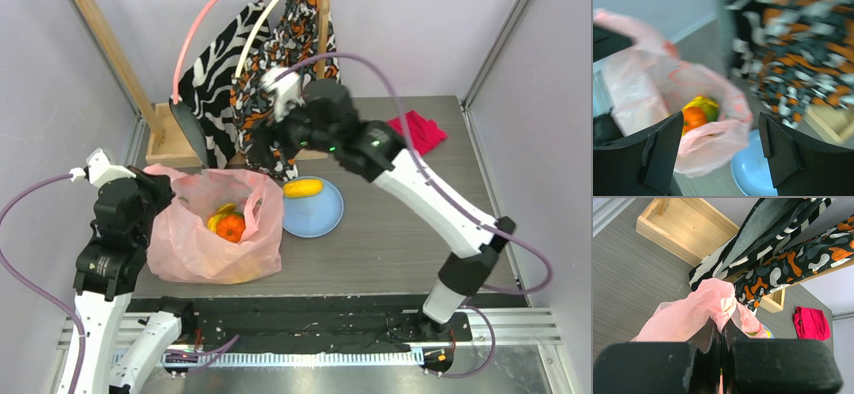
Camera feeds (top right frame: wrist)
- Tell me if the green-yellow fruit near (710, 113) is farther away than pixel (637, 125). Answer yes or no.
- yes
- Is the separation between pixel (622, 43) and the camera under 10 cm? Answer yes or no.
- no
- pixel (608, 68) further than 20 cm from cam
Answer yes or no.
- yes
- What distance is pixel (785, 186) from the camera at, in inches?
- 3.6 in
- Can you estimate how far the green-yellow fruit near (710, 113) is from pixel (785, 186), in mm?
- 382 mm
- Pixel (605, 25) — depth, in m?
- 0.232 m
